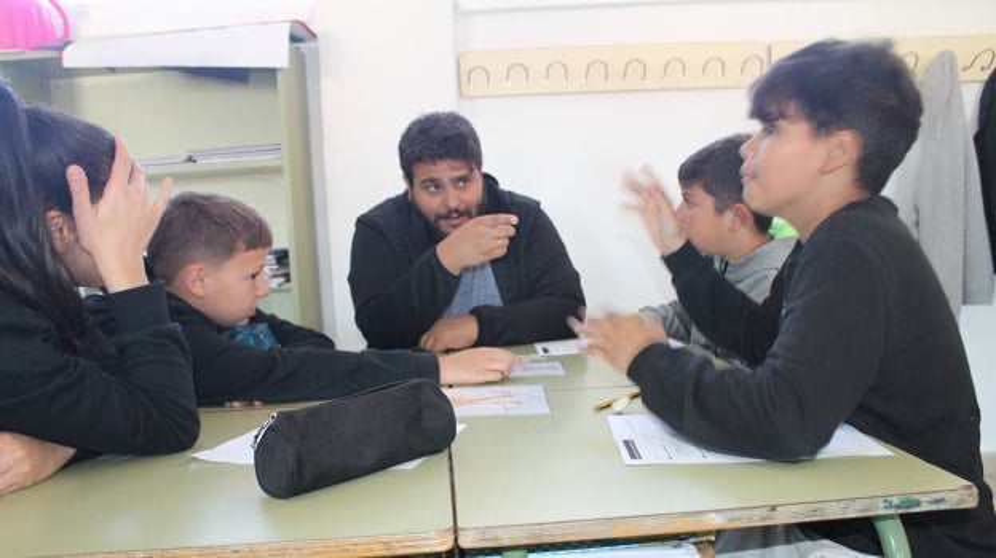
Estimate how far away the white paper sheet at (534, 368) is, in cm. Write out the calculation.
Edges: (510, 373), (564, 370)
True size: about 11.7 cm
Size in the image = sqrt((564 - 510)^2 + (373 - 370)^2) = 54 px
Focal length: about 670 px
Distance from the camera = focal length * true size / size in the image = 670 * 11.7 / 54 = 145.2 cm
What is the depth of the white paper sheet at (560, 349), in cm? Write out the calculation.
Edges: (535, 350), (587, 345)
True size: about 13.1 cm
Size in the image = sqrt((587 - 535)^2 + (350 - 345)^2) = 52 px
Distance from the camera = focal length * true size / size in the image = 670 * 13.1 / 52 = 168.8 cm
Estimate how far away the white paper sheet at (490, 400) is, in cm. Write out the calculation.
Edges: (450, 402), (547, 399)
True size: about 17.3 cm
Size in the image = sqrt((547 - 450)^2 + (402 - 399)^2) = 97 px
Distance from the camera = focal length * true size / size in the image = 670 * 17.3 / 97 = 119.5 cm
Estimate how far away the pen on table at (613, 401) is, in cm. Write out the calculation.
Edges: (593, 411), (640, 395)
True size: about 8.5 cm
Size in the image = sqrt((640 - 593)^2 + (411 - 395)^2) = 50 px
Distance from the camera = focal length * true size / size in the image = 670 * 8.5 / 50 = 113.9 cm
